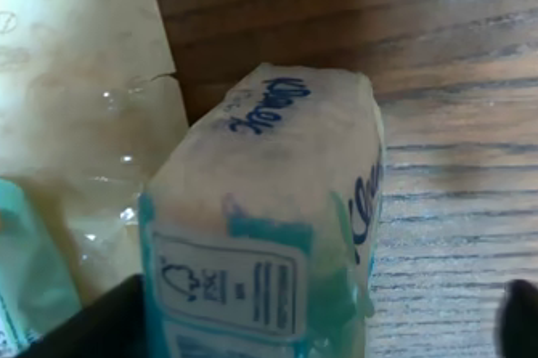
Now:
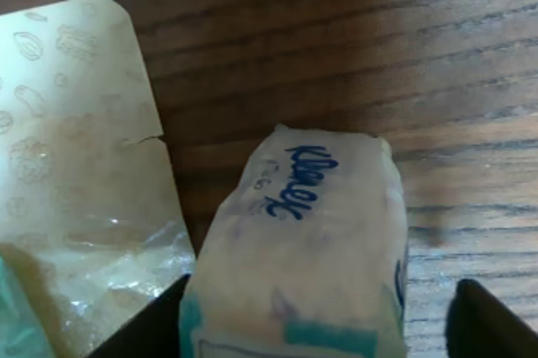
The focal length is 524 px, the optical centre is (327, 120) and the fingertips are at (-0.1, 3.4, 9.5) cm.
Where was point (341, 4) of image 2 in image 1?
out of view
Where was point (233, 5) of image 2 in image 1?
out of view
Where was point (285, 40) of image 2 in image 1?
out of view
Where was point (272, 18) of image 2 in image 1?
out of view
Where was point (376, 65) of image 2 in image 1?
[384, 2]
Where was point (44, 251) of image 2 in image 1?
[61, 185]
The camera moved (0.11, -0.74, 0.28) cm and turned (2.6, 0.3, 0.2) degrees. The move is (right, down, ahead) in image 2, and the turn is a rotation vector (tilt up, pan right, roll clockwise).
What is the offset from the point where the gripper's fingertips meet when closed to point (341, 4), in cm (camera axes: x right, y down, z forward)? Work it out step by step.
Same point in image 1: out of view, so can't triangulate
Depth by eye ≈ 9.2 cm
Right of the camera = (x − centre x) × depth ÷ focal length = (341 − 327) × 9.2 ÷ 524 = 0.2 cm
Down from the camera = (y − centre y) × depth ÷ focal length = (4 − 120) × 9.2 ÷ 524 = -2.0 cm
Offset = (right, down, depth) − fingertips = (0.2, -2.0, 9.2) − (-0.1, 3.4, 9.5) = (0.3, -5.4, -0.3) cm
Between the fingers? no
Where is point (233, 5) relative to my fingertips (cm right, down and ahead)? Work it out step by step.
Same point in image 1: out of view, so can't triangulate
Depth by eye ≈ 9.3 cm
Right of the camera = (x − centre x) × depth ÷ focal length = (233 − 327) × 9.3 ÷ 524 = -1.7 cm
Down from the camera = (y − centre y) × depth ÷ focal length = (5 − 120) × 9.3 ÷ 524 = -2.0 cm
Offset = (right, down, depth) − fingertips = (-1.7, -2.0, 9.3) − (-0.1, 3.4, 9.5) = (-1.6, -5.4, -0.2) cm
Between the fingers? no
